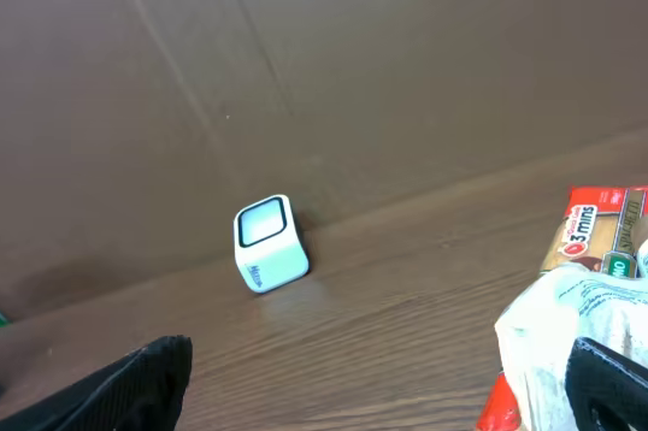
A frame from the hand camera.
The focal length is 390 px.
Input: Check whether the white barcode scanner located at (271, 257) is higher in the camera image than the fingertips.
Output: Yes.
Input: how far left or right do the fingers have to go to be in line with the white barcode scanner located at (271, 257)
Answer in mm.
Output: Looks like 142 mm to the left.
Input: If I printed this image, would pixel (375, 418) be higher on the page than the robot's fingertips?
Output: No.
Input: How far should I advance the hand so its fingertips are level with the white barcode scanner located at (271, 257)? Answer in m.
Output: The white barcode scanner located at (271, 257): 0.377 m.
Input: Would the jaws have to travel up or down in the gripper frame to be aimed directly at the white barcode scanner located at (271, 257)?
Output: Move the gripper down.
